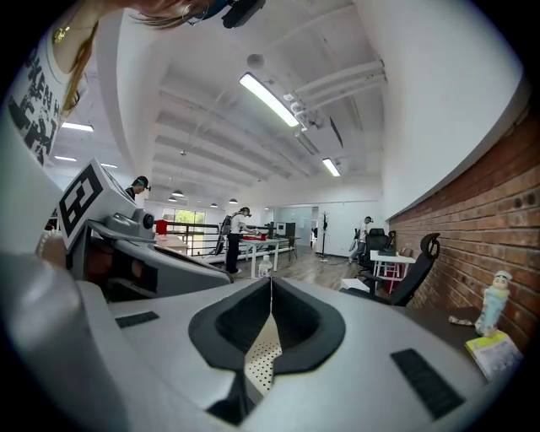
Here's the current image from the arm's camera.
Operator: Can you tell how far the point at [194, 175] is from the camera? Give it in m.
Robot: Approximately 5.40 meters
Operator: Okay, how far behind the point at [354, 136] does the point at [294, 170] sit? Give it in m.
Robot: Approximately 3.11 meters
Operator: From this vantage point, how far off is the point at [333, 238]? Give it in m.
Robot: Approximately 4.63 meters
